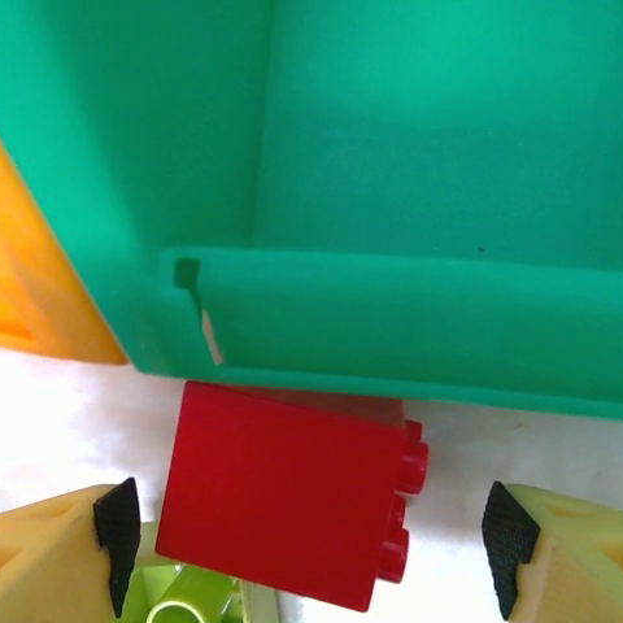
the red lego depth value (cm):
8.6
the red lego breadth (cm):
4.2
